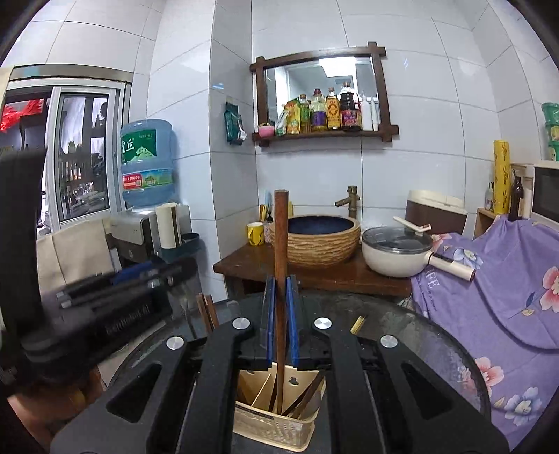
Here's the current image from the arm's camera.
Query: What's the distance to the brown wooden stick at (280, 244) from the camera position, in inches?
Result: 4.8 in
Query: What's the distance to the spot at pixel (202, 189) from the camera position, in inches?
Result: 35.7 in
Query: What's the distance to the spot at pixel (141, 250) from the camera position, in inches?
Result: 29.6 in
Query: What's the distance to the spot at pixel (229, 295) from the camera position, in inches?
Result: 40.0 in
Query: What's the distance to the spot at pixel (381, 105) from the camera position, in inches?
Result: 33.7 in
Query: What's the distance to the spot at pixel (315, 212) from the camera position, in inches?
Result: 45.6 in
